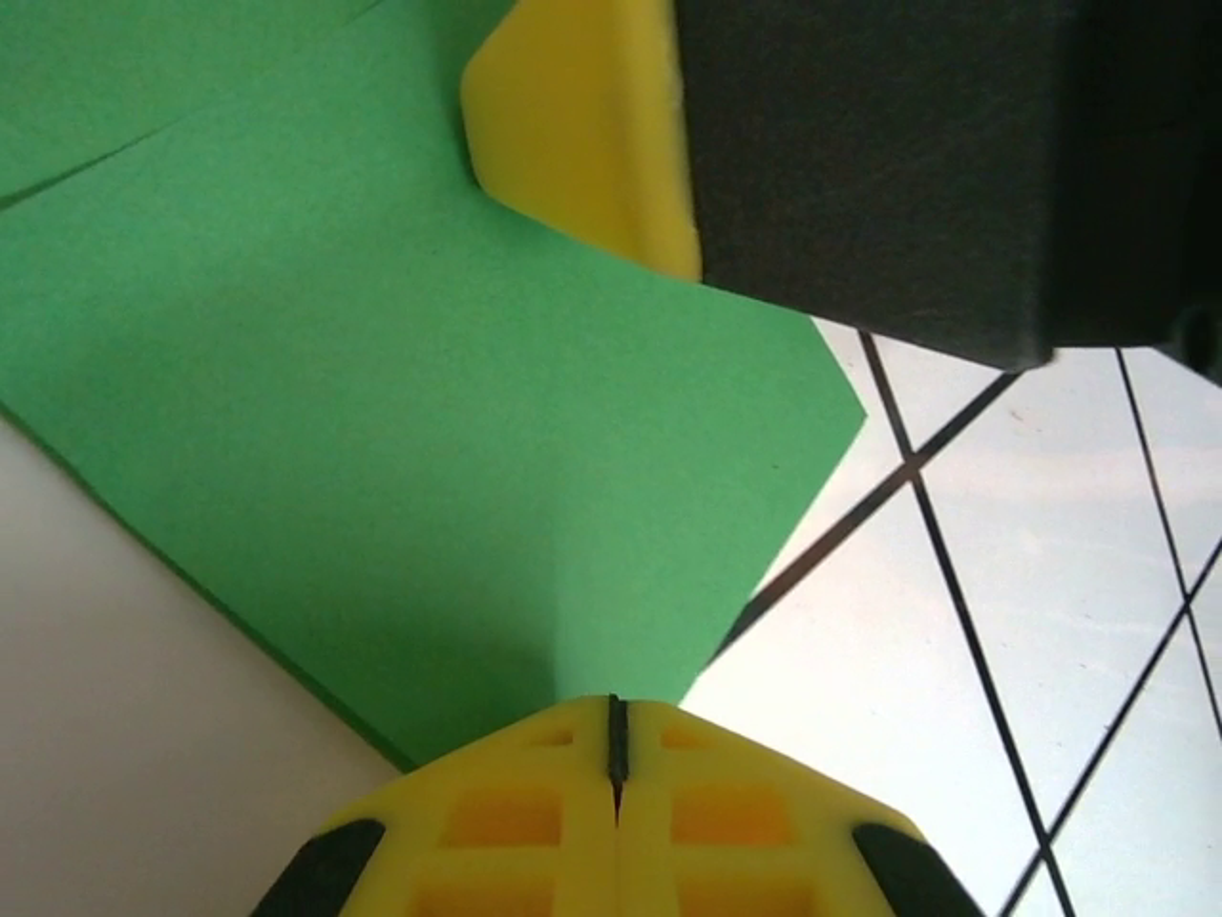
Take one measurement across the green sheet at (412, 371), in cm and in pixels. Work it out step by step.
True span ≈ 9.9 cm
Endpoints: (172, 124), (700, 666)
Span in pixels = sqrt((700 - 172)^2 + (666 - 124)^2) = 757 px
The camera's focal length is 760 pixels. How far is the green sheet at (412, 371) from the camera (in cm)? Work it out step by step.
Distance = focal length * true span / span in pixels = 760 * 9.9 / 757 = 9.9 cm
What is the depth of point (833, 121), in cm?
6.5
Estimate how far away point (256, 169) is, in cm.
8.5
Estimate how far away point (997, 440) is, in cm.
17.0
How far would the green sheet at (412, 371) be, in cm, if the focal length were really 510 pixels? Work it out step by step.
Distance = focal length * true span / span in pixels = 510 * 9.9 / 757 = 6.7 cm
